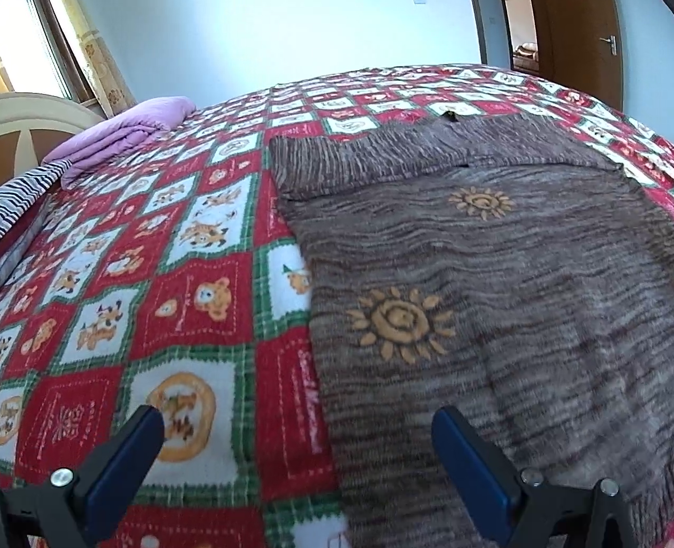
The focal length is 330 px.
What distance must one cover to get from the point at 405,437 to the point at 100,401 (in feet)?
0.604

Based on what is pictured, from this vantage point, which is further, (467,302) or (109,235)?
(109,235)

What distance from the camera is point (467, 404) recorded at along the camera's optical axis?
0.420 ft

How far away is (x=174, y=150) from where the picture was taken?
0.623m

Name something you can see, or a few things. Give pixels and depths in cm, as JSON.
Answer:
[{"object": "folded lilac quilt", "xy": [125, 131], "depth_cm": 79.0}]

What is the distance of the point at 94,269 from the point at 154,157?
451mm

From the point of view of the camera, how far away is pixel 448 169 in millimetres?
304

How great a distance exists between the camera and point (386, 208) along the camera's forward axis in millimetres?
256

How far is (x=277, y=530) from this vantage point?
0.101 m

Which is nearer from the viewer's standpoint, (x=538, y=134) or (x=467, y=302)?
(x=467, y=302)

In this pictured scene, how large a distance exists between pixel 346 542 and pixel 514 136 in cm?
45.4

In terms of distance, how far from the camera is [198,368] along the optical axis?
16.6cm

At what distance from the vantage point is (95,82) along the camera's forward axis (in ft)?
3.499

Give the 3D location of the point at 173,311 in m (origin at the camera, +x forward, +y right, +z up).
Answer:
(0.207, -0.116, -0.024)

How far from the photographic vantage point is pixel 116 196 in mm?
484

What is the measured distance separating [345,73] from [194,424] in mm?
1371

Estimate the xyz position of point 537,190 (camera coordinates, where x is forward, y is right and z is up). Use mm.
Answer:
(256, 191, 83)

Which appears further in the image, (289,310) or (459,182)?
(459,182)
